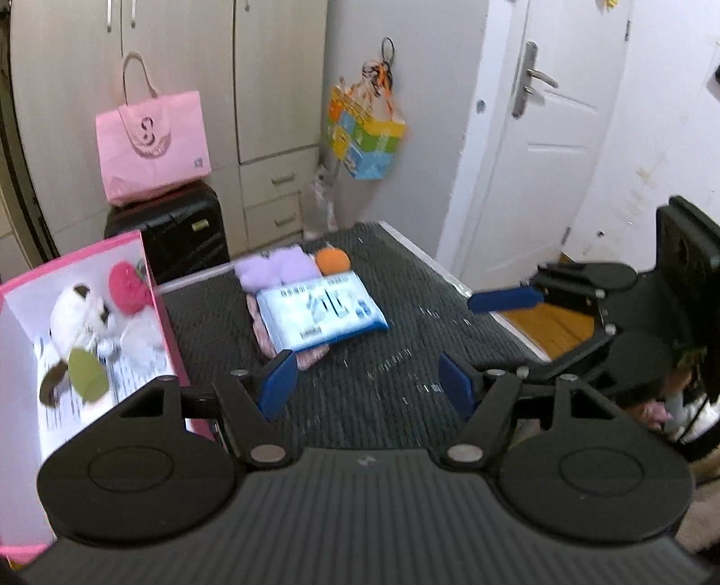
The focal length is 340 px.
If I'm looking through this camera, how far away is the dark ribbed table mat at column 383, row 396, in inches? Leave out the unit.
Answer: 12.3
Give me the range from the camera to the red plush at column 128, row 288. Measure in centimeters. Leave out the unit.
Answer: 28.4
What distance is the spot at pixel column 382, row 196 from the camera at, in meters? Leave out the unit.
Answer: 1.071
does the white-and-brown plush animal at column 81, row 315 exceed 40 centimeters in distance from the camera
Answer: No
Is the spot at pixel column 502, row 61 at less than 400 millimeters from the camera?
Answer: No
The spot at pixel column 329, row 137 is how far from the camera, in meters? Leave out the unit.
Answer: 1.013
